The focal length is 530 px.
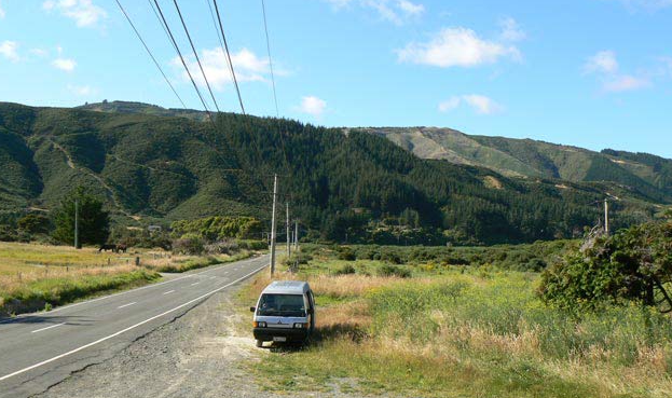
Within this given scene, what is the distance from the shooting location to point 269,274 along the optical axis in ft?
128

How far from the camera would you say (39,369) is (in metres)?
11.1

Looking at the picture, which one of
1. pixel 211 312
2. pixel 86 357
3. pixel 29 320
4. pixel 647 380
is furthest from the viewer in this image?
pixel 211 312

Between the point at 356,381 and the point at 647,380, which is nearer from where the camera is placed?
the point at 647,380

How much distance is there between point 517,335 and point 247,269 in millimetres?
48152

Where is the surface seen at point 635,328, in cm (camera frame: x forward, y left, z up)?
(1112, -635, -274)

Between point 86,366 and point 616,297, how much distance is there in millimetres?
12430

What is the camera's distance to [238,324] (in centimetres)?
1975

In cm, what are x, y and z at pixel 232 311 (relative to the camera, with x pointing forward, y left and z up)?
(2358, 464, -503)

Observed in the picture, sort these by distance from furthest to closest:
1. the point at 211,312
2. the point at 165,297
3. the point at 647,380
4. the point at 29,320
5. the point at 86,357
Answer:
the point at 165,297, the point at 211,312, the point at 29,320, the point at 86,357, the point at 647,380

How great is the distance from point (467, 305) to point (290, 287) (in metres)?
5.46

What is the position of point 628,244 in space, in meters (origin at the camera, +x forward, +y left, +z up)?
(12.56, -6.99, -1.09)

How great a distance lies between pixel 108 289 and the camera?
3144cm

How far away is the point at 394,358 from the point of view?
12.2 m

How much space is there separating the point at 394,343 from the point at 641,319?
5619 mm

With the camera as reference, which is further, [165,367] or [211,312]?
[211,312]

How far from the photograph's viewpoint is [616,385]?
8944 mm

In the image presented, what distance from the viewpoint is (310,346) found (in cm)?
1500

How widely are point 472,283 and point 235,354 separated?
12.9 m

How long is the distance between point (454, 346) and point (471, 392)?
8.69 feet

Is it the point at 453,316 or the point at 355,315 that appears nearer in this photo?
the point at 453,316

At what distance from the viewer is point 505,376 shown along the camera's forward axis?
32.8 feet

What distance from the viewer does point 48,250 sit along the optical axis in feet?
199
